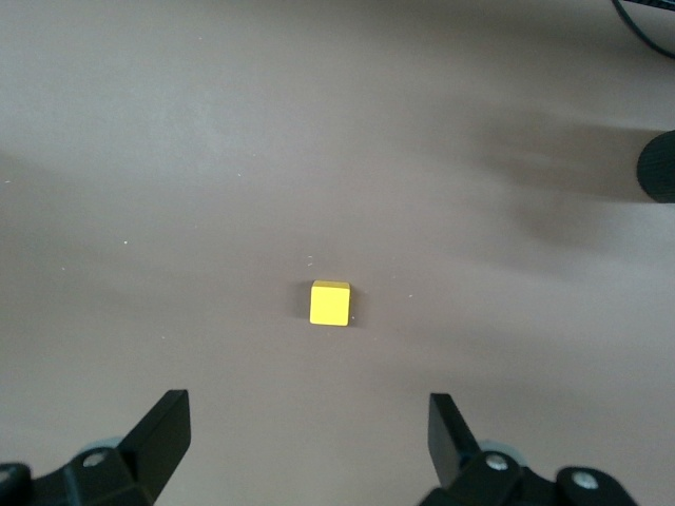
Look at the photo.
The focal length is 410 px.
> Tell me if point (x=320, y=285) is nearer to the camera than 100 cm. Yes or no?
yes
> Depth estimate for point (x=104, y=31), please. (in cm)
about 55.2 cm
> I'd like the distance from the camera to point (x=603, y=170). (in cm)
about 54.9 cm
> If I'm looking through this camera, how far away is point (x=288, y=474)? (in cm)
about 61.5 cm
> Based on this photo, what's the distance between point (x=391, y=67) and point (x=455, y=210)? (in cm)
about 21.0 cm
